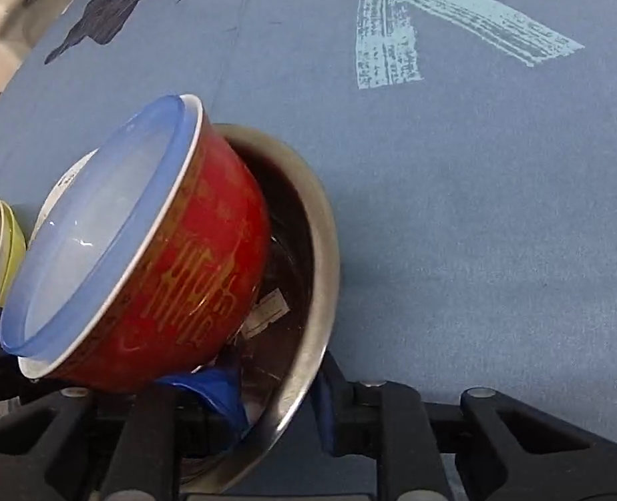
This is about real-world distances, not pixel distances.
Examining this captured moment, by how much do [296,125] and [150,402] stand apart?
0.185 m

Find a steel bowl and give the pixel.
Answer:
(316, 295)

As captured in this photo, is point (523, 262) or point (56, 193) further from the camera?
point (56, 193)

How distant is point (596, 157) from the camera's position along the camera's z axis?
0.164 m

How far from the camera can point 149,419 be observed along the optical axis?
7.7cm

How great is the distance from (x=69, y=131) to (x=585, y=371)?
0.384m

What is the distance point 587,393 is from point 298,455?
9.4 centimetres

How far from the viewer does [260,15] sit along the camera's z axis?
12.85 inches

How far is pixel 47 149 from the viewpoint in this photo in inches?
14.46

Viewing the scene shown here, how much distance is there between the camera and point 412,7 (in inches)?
10.18

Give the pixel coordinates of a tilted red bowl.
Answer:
(189,295)

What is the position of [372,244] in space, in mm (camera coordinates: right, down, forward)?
(24, -2, 189)

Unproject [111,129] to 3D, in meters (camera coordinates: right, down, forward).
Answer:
(-0.140, -0.087, 0.330)

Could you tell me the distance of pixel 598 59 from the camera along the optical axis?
0.185 metres

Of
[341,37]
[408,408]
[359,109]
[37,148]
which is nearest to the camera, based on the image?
[408,408]

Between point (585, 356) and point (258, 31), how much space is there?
28.0 centimetres

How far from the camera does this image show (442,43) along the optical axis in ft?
0.760

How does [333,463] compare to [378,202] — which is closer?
[333,463]

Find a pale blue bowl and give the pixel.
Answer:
(95, 230)

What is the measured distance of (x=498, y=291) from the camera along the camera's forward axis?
0.517ft
